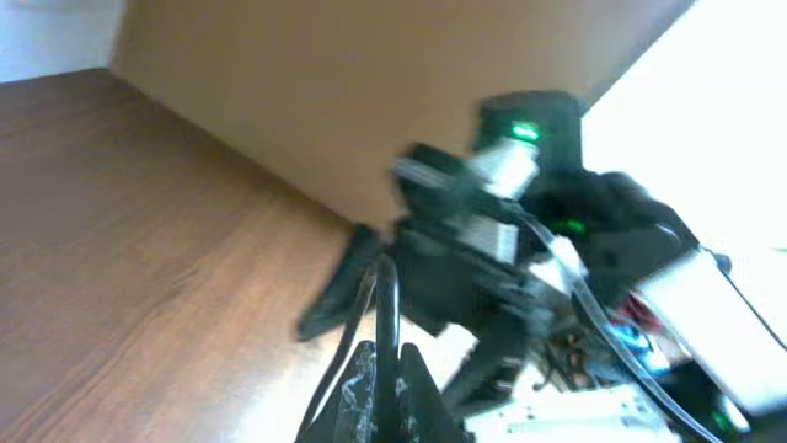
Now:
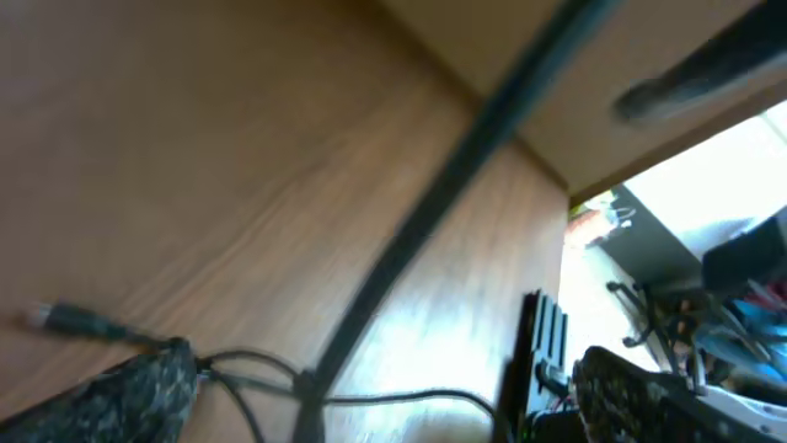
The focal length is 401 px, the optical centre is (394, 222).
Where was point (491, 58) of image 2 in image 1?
[328, 173]
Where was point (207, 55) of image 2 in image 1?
[64, 221]
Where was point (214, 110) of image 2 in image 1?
[73, 265]
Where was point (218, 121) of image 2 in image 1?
[77, 273]
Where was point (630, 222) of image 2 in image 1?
hidden
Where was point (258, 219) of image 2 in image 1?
[120, 348]
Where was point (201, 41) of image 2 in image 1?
[57, 209]
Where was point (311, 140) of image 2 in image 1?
[168, 272]
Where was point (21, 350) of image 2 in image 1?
out of view
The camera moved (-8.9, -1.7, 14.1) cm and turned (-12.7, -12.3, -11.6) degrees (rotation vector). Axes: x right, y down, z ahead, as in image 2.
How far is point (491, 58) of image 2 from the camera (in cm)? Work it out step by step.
In image 1: (328, 173)
Lens distortion: small
Without the rotation = (328, 173) rotated by (12.7, 12.3, 11.6) degrees = (434, 76)
Disparity in x = 434 - 491 = -57 px
Pixels from centre = 434 - 394 = 40 px
Depth = (focal length * move right - pixels from centre * move ahead) / disparity = (401 * (-8.9) - 40 * 14.1) / (-57) = (-3568.9 - 564) / (-57) = -4132.9 / (-57) = 72.5 cm
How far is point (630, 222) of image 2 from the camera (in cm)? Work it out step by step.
In image 1: hidden, so can't triangulate
Estimated depth ~ 238.0 cm
